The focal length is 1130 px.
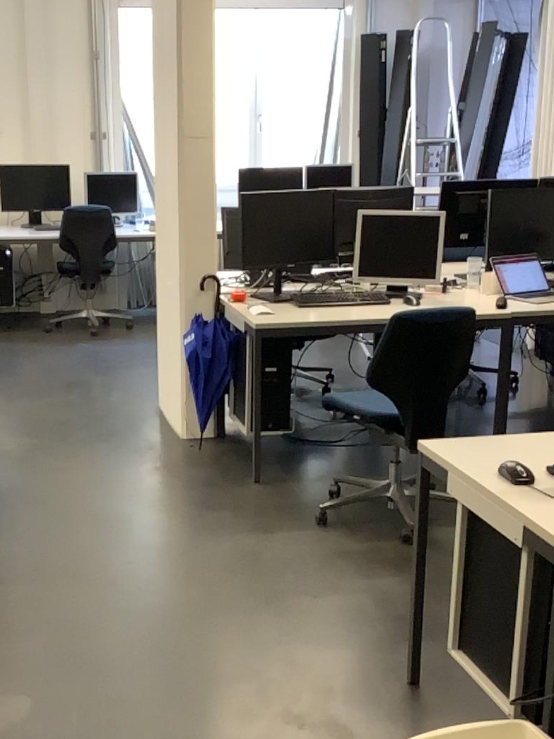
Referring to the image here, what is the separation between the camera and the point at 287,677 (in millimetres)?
3246

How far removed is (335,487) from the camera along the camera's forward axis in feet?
15.3

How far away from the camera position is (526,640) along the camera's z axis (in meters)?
2.69

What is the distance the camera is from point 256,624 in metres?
3.60

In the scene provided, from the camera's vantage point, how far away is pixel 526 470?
2860mm

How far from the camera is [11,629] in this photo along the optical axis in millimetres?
3485

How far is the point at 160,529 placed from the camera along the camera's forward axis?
443 centimetres
